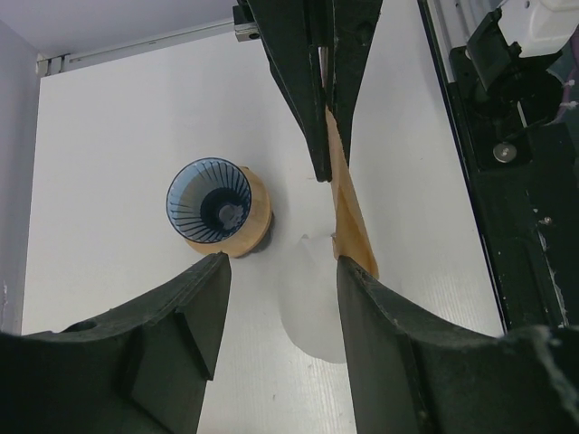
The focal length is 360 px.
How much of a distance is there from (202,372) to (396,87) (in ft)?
1.752

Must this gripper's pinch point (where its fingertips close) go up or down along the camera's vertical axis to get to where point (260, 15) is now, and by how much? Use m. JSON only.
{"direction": "up", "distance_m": 0.095}

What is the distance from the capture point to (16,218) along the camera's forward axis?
59.5 cm

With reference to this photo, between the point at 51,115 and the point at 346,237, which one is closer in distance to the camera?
the point at 346,237

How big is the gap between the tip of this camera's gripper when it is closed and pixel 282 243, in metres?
0.362

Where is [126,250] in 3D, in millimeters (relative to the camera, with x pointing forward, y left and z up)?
(550, 261, -46)

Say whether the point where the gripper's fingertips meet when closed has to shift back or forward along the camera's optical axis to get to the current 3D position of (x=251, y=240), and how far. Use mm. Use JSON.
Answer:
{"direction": "forward", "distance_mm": 273}

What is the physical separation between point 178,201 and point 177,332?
0.333m

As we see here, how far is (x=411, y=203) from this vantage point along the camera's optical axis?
0.494 meters

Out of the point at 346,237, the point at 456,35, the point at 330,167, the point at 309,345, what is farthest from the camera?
the point at 456,35

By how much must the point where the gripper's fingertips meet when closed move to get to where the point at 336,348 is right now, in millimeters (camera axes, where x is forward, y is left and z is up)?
(141, -40, -89)

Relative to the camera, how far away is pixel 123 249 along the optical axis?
0.551 meters

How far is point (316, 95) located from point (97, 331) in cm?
13.2

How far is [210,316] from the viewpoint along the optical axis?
0.115 metres

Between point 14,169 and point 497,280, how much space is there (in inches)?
30.77

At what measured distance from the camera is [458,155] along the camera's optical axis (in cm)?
50.2

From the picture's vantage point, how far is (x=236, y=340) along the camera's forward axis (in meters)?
0.489

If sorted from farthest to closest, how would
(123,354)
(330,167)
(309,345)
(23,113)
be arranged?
(23,113) > (309,345) > (330,167) > (123,354)

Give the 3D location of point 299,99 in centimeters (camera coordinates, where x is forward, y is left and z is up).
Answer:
(16.4, -0.3, 5.6)

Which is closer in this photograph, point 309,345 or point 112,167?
point 309,345

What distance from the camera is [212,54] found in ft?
2.009

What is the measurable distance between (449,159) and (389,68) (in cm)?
17.4

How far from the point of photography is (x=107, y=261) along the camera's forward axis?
55.1 cm

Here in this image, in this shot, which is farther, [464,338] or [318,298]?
[318,298]

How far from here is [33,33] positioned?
0.659 meters

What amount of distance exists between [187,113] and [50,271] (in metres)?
0.340

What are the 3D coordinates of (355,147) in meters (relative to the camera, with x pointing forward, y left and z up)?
(0.528, -0.092, 0.108)
